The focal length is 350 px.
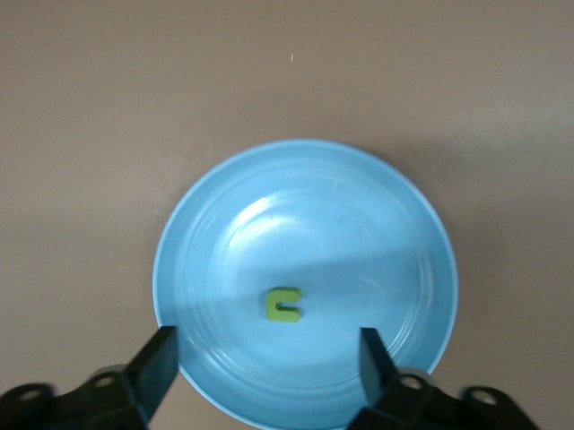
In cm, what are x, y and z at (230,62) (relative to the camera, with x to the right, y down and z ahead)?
(-4.1, -10.9, 24.0)

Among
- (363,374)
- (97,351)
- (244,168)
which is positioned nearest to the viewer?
(363,374)

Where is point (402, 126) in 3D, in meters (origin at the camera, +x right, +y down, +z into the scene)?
(0.077, -0.063, 0.237)

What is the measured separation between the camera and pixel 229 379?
248 millimetres

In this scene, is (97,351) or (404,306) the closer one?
(404,306)

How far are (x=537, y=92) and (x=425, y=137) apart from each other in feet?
0.256

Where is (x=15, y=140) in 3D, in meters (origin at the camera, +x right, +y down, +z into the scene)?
(-0.203, -0.058, 0.255)

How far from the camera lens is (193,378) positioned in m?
0.238

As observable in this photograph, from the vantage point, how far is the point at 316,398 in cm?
24.9

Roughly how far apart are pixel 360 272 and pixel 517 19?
197mm

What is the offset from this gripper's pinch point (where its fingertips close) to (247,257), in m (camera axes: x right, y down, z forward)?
(-0.020, -0.035, 0.083)

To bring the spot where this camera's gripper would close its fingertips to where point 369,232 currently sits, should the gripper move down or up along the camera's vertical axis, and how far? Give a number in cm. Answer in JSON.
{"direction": "up", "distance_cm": 5.3}

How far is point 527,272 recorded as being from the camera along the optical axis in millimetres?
243

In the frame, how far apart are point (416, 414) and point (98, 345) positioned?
257 mm

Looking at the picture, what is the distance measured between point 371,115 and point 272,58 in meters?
0.079

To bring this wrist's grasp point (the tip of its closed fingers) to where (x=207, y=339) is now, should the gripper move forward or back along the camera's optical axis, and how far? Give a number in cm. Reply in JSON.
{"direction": "forward", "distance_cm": 8.4}

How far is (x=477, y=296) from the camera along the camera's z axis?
246mm

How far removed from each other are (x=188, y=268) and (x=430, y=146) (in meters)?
0.187

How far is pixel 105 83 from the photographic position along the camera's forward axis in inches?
9.71

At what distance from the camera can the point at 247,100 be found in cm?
24.2

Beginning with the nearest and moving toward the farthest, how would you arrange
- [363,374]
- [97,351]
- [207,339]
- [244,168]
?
[363,374], [244,168], [207,339], [97,351]

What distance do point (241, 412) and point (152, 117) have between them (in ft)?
0.713

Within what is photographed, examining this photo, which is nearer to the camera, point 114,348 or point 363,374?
point 363,374

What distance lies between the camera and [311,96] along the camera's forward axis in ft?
0.784

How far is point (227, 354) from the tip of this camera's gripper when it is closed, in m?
0.101

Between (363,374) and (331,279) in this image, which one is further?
(331,279)

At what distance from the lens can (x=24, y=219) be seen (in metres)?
0.261
